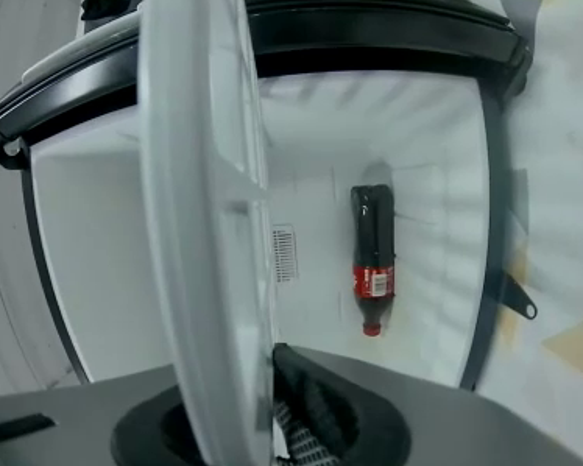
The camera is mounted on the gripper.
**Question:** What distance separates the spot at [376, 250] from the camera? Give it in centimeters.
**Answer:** approximately 32.2 cm

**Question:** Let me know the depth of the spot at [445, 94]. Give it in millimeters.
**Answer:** approximately 155 mm

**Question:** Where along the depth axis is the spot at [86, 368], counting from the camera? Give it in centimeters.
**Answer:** approximately 18.7 cm

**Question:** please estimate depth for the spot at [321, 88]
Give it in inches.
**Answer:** approximately 5.9 in

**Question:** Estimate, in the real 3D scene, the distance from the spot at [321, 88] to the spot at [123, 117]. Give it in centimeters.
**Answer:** approximately 14.8 cm

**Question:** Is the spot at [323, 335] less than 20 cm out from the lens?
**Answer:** nope

